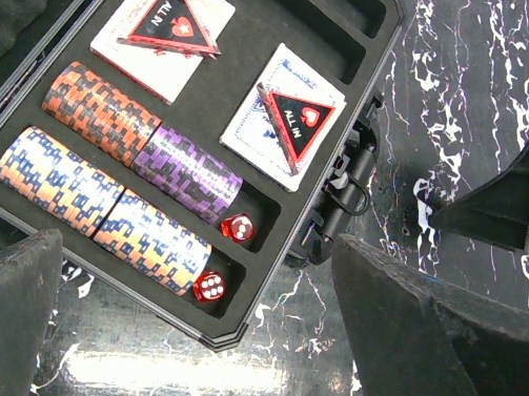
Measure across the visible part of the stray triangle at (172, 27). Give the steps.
Physical span ~ 5.1 cm
Opposite edges: (148, 7), (206, 55)
Span in pixels = sqrt((206 - 148)**2 + (55 - 7)**2) = 75 px
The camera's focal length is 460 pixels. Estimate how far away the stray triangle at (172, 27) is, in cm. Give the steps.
Depth = focal length * physical span / span in pixels = 460 * 5.1 / 75 = 31.3 cm
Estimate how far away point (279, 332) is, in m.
0.369
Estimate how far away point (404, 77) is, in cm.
44.9
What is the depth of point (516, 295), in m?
0.453
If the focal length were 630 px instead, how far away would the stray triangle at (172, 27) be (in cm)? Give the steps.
Depth = focal length * physical span / span in pixels = 630 * 5.1 / 75 = 42.8 cm
